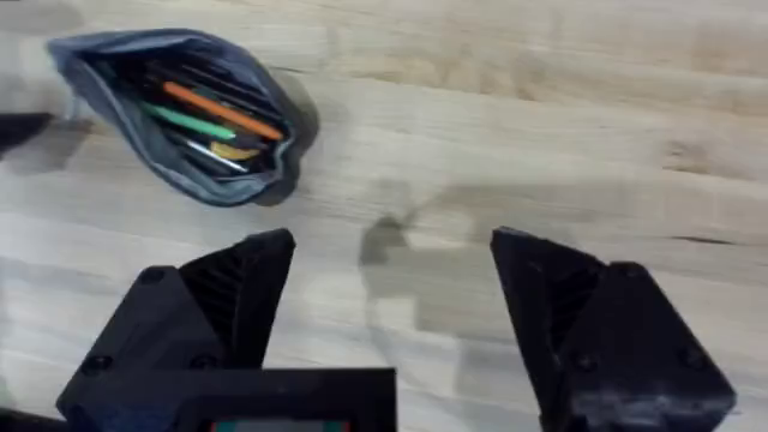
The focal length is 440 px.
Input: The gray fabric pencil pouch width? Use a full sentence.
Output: To fit around the gray fabric pencil pouch, the fingers should spread 115 millimetres.
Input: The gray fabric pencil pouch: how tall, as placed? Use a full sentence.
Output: As it sits, the gray fabric pencil pouch is 96 millimetres tall.
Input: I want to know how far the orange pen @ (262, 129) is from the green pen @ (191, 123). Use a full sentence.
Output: Measured point to point, the orange pen @ (262, 129) and the green pen @ (191, 123) are 64 millimetres apart.
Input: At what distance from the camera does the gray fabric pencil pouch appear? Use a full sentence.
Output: By my estimate, the gray fabric pencil pouch is 349 millimetres from the camera.
